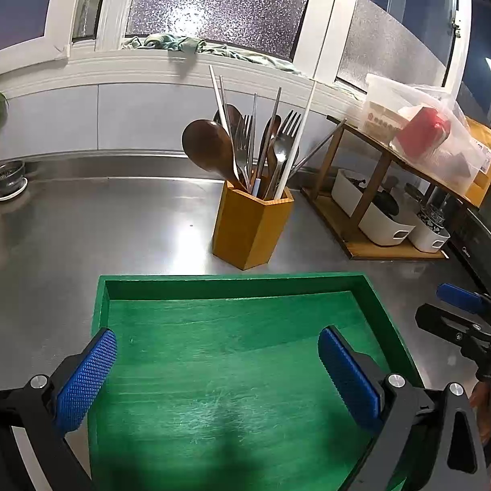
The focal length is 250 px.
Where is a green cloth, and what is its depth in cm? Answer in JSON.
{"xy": [255, 57], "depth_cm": 34.2}
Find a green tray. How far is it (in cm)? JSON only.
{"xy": [219, 417], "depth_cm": 17.5}
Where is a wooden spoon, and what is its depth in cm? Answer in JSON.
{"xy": [206, 140], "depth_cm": 20.6}
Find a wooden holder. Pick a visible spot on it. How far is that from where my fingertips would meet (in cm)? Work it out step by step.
Where the fingertips would meet: at (218, 324), depth ≈ 13.1 cm
Wooden holder: at (249, 226), depth ≈ 27.9 cm
Ahead = object depth - fingertip depth = 27.9 - 13.1 = 14.8 cm
Right of the fingertips ≈ 3.5 cm
Down from the fingertips ≈ -7.3 cm
Distance = √(ahead² + right² + down²) = √(14.8² + 3.5² + (-7.3)²) = 16.9 cm
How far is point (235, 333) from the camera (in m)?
0.24
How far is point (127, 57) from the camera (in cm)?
29.7
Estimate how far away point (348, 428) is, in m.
0.17
